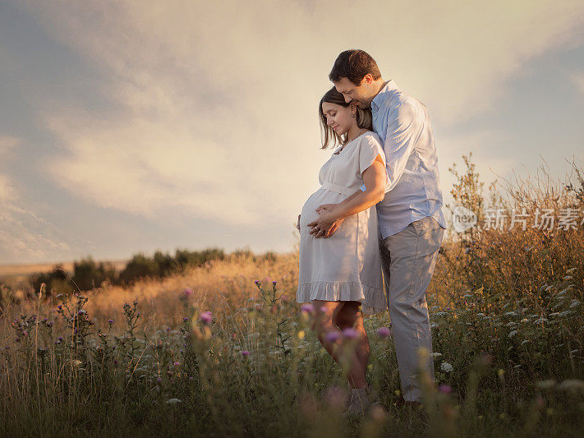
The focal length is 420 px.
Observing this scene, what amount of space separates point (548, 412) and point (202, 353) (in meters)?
1.85

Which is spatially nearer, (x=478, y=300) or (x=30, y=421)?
(x=30, y=421)

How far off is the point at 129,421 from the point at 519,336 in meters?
3.04

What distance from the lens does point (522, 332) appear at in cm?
326

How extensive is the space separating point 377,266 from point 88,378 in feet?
8.38

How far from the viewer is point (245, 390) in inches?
93.5

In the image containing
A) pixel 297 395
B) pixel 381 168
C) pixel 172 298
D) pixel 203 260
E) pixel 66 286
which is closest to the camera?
pixel 297 395

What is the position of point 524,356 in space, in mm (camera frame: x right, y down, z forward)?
(1849, 1090, 3278)

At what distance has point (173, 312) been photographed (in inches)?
314

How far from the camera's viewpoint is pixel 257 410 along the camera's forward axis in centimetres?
222

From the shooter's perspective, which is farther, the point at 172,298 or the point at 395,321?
the point at 172,298

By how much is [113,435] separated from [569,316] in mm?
3573

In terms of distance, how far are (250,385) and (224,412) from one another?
0.68 meters

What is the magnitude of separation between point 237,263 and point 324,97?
9733mm

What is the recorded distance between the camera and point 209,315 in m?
2.06

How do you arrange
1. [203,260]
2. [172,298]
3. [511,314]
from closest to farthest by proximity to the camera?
[511,314] < [172,298] < [203,260]

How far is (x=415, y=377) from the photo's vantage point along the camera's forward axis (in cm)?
265

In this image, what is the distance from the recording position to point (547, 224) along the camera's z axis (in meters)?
4.68

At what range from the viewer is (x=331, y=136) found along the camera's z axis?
3344mm

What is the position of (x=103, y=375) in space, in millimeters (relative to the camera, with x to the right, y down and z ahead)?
(-1565, 1301, 3543)

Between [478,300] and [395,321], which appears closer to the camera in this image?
[395,321]

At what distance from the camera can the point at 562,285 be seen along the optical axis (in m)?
3.82

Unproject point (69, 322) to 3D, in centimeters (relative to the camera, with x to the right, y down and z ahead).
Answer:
(-202, 94, 389)
